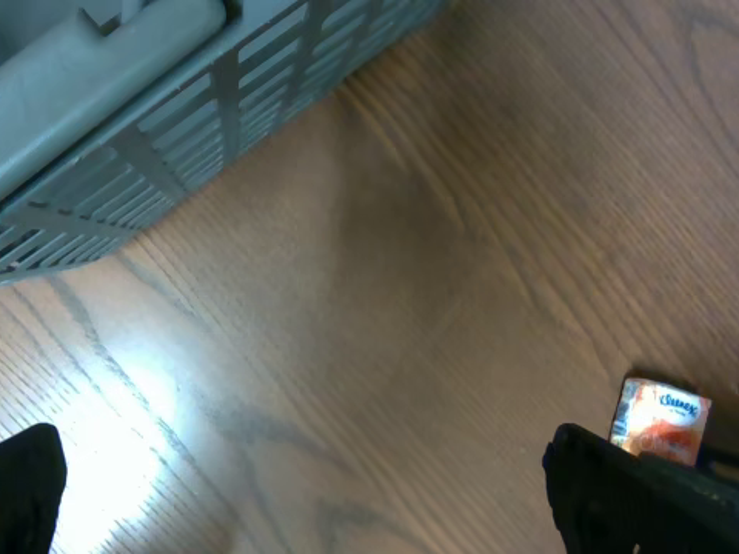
Going by the picture from the wrist, should the gripper shift up or shift down to point at the grey basket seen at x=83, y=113? Up, toward the grey basket.
Left/right offset of the orange packet with respect to the end effector? Roughly 255 millimeters to the right.
Should the end effector go left or right so it's aligned with the grey basket? left
How far is the grey basket in front of your fingers, counting only the direction they point? It's 46 millimeters.
How far does the hand need to go straight ahead to be even with the orange packet? 202 millimeters along the approach axis.
